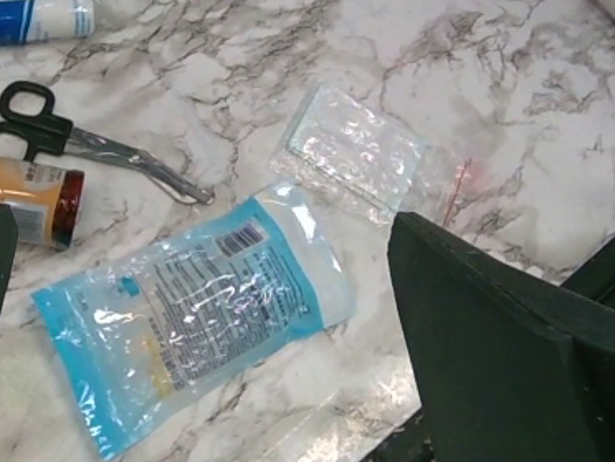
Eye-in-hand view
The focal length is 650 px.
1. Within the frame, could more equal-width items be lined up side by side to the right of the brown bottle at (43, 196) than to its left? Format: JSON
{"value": "yes"}
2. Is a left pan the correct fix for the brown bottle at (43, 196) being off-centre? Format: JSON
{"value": "yes"}
